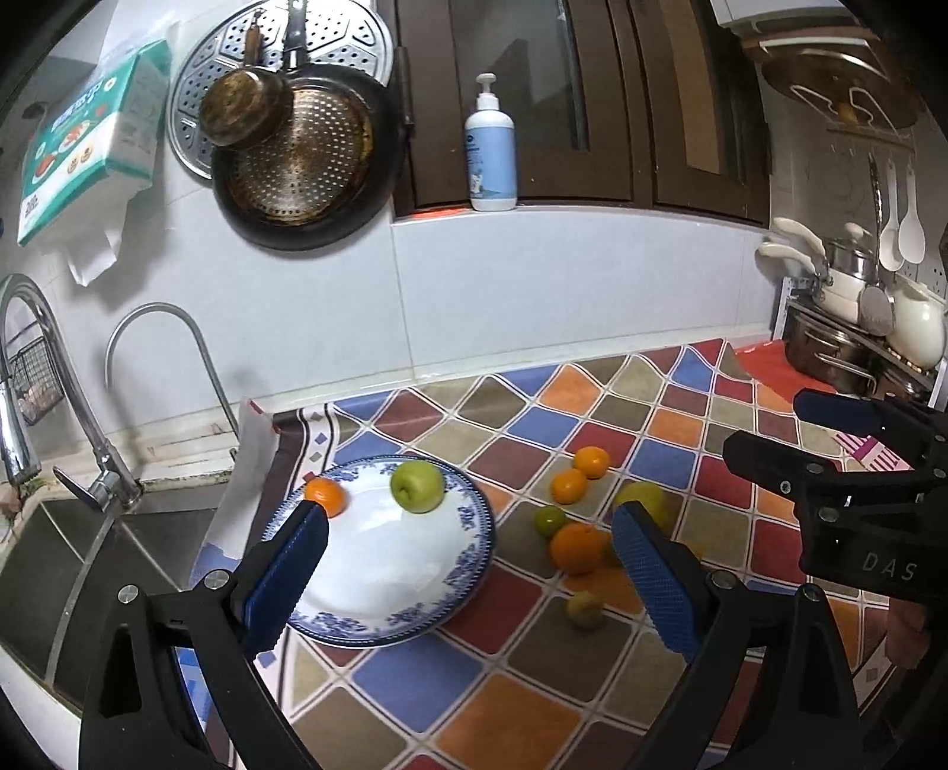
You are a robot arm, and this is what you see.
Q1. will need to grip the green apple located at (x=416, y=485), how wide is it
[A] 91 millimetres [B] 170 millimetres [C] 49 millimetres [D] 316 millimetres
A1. [C] 49 millimetres

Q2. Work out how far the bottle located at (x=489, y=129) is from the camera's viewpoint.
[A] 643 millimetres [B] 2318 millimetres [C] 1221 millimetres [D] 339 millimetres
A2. [D] 339 millimetres

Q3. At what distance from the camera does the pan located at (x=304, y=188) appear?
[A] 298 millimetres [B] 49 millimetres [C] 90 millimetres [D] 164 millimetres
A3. [A] 298 millimetres

